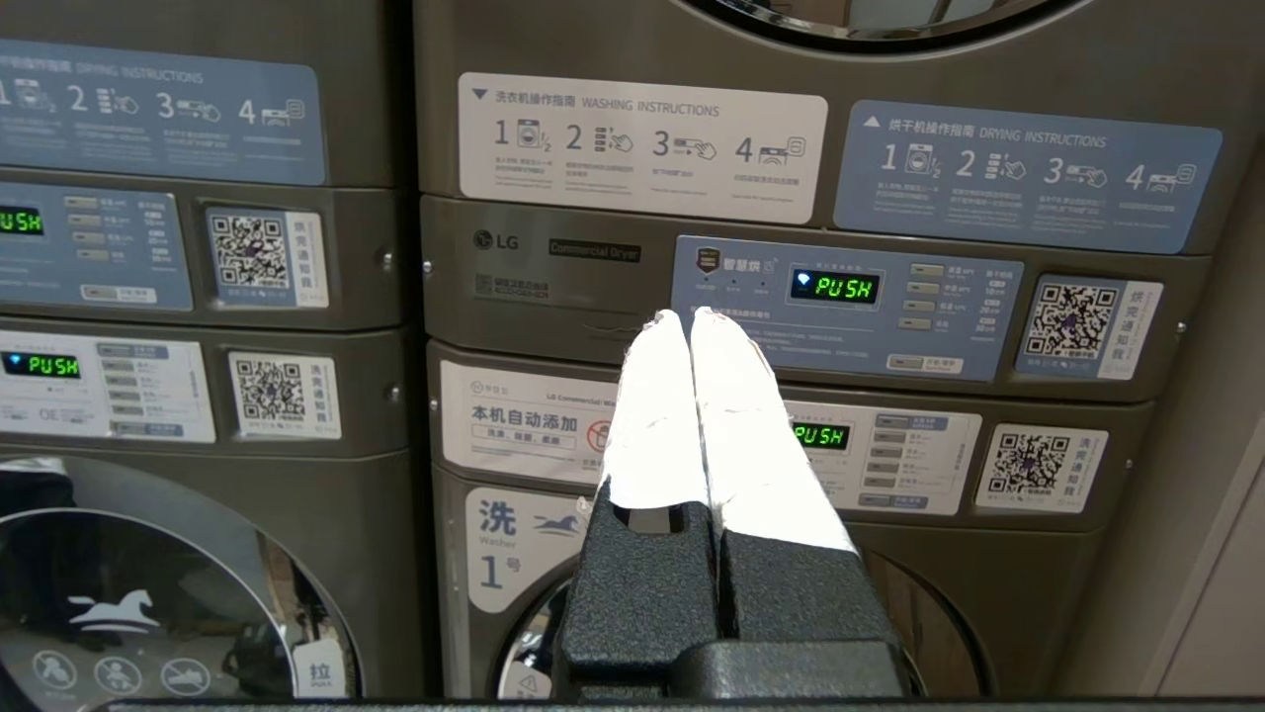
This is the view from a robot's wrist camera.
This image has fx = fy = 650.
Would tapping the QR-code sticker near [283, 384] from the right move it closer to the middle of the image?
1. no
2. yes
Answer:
1.
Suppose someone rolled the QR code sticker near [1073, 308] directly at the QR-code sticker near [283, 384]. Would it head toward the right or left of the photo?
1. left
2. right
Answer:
1.
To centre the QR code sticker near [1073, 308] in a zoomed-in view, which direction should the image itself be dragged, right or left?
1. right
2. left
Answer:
2.
